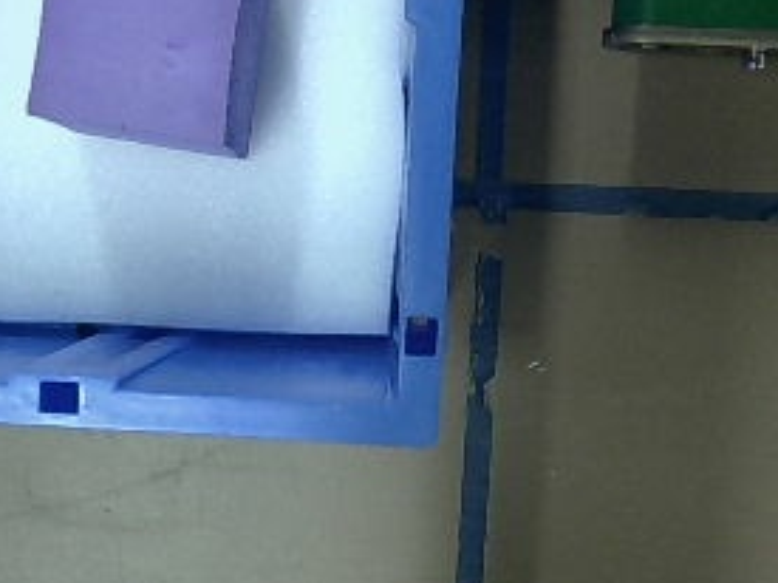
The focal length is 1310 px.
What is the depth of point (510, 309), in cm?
46.8
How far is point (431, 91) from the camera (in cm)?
32.7
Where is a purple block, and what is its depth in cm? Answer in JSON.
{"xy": [157, 4], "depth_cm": 36.9}
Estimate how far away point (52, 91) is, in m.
0.37
